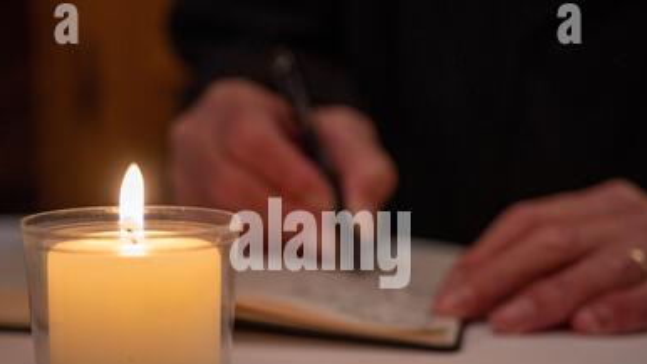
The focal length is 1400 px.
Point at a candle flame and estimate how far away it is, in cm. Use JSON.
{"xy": [131, 202], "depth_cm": 43.7}
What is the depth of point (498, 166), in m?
0.860
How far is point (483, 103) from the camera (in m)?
0.848
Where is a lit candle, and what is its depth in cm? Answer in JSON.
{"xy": [134, 338], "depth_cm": 41.6}
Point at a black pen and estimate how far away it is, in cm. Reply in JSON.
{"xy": [304, 116], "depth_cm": 72.3}
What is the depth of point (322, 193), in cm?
67.5
